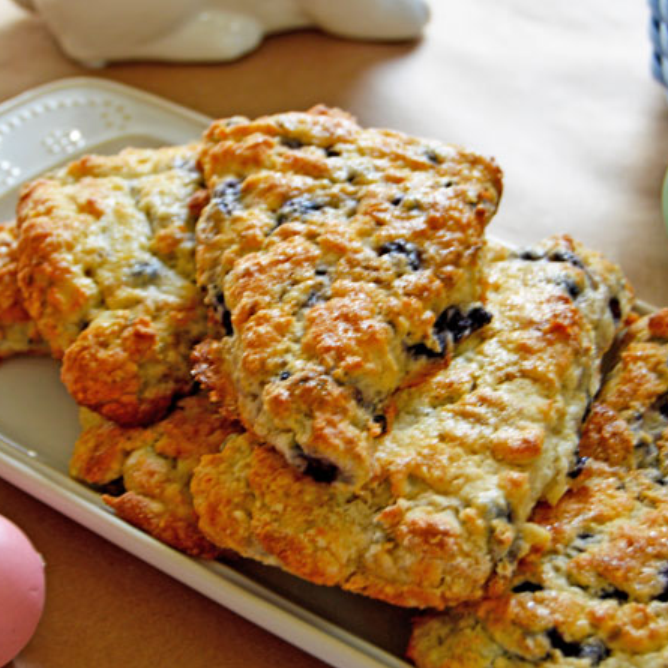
- In this picture, how far from the camera is the blueberry scone located at <439, 448> (millimetres)?
- 439 mm
- Does point <239, 219> fall at a range of less than 1000 mm from the camera? Yes or no?
- yes
- What's the 3D distance point <117, 300> to the blueberry scone located at <439, 448> (millimetres)?
- 99 mm
- Tell me how far into the scene point <117, 300> sits, measured from the camera. Answer in millimetres.
- 481 mm
- In this picture, how far from the camera is point <530, 659> (millimetres)?
- 422 mm
- At what distance from the camera does point <395, 272> appear (millimetres)?
- 459 mm
- distance from point <239, 219> to point <530, 659> (millimetres)?
- 136 mm
